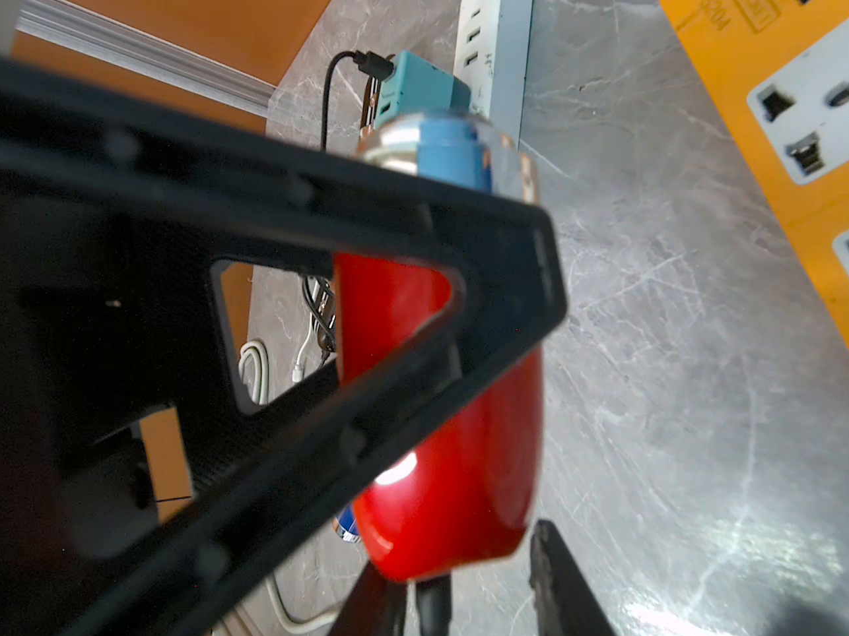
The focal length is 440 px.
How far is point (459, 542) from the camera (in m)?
0.062
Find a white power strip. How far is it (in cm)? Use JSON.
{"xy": [494, 18], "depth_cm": 25.1}
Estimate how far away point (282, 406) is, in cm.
10.7
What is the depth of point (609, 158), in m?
0.211
